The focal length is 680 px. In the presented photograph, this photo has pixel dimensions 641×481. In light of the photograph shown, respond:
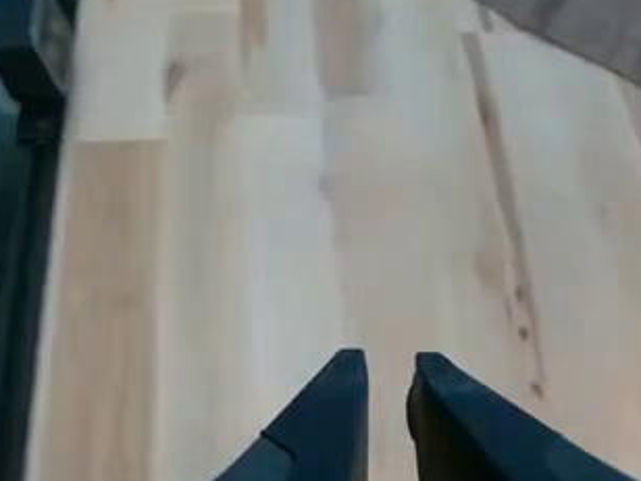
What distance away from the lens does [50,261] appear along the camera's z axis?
0.33 meters

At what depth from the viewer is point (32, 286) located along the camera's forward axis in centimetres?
31.7

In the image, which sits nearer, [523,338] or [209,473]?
[209,473]

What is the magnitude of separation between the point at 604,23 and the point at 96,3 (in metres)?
0.31

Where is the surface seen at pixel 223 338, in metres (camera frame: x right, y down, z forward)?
(-0.045, 0.045, 0.310)

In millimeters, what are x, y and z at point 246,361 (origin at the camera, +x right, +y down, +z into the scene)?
(-33, 55, 305)

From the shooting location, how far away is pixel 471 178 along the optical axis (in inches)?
14.13

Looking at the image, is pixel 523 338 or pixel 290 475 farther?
pixel 523 338

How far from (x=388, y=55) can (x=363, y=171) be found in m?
0.09

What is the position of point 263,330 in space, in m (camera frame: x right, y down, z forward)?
(-0.026, 0.042, 0.313)

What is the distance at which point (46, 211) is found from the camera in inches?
13.29

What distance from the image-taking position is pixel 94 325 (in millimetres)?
311

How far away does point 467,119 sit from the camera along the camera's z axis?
37.8cm

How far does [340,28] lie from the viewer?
0.41m

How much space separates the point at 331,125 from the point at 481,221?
97mm

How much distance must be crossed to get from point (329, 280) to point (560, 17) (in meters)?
0.23

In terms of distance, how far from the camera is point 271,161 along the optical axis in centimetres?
35.9

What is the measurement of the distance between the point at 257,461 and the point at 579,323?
0.932ft

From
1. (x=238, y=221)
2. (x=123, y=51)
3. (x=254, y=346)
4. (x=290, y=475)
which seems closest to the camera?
(x=290, y=475)

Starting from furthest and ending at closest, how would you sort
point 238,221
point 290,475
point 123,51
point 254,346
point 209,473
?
point 123,51 → point 238,221 → point 254,346 → point 209,473 → point 290,475

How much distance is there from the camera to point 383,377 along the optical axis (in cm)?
30.4

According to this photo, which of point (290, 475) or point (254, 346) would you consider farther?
point (254, 346)

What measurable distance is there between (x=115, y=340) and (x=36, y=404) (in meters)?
0.04
